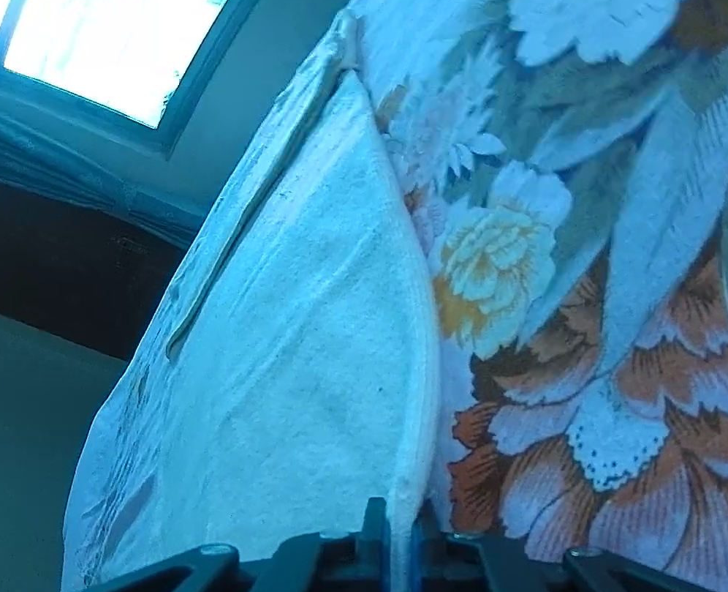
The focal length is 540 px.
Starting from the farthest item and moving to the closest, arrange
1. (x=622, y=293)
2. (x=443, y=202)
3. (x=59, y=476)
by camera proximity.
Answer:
(x=59, y=476) > (x=443, y=202) > (x=622, y=293)

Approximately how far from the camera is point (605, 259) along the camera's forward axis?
13.4cm

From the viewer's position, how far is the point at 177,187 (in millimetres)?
2304

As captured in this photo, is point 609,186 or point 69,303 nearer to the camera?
point 609,186

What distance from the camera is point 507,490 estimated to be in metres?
0.131

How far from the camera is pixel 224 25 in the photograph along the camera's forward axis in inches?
75.93

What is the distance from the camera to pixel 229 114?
2150mm

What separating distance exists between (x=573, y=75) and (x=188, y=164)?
2.293 metres

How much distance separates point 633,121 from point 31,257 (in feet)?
9.232

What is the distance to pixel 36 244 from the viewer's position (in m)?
2.321

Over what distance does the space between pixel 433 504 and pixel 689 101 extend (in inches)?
5.40

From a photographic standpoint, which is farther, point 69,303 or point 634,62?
point 69,303

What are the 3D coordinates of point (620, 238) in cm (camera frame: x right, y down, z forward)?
(6.7, -1.7, 13.2)

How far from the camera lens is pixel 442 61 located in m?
0.279

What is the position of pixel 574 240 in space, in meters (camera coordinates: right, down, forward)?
(0.059, -0.017, 0.148)

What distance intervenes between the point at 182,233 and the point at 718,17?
2.308m

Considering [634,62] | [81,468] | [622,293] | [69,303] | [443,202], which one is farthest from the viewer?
[69,303]

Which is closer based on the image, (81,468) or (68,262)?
(81,468)

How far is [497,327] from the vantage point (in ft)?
0.530

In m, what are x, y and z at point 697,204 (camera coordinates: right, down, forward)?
(0.080, -0.025, 0.114)

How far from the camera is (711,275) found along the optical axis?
0.104 meters

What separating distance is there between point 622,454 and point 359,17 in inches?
20.84

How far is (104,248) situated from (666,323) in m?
2.653
